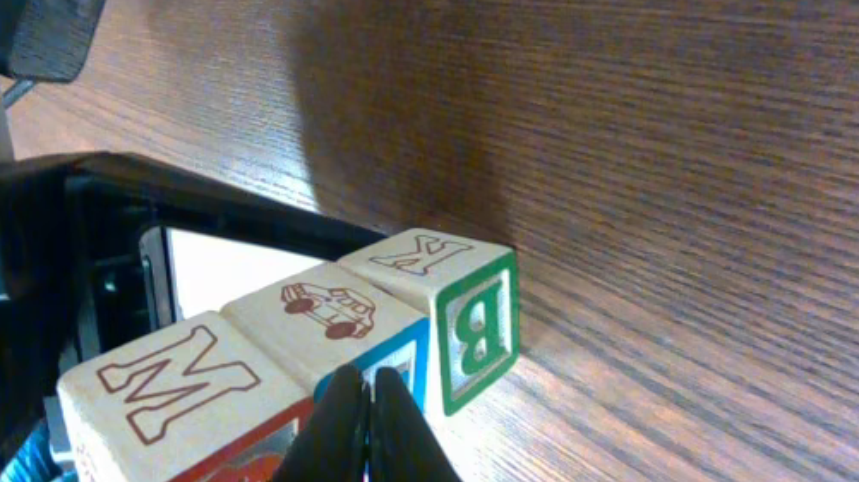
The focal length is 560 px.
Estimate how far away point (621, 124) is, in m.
0.10
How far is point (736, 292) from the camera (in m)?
0.10
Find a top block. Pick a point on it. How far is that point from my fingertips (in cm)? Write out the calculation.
Where the fingertips would meet: at (362, 392), depth ≈ 9.5 cm
Top block: at (446, 273), depth ≈ 11.6 cm
Ahead = object depth - fingertip depth = 11.6 - 9.5 = 2.1 cm
Right of the fingertips ≈ 1.7 cm
Down from the fingertips ≈ -1.7 cm
Total distance = √(ahead² + right² + down²) = √(2.1² + 1.7² + (-1.7)²) = 3.2 cm
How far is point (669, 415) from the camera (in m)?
0.11
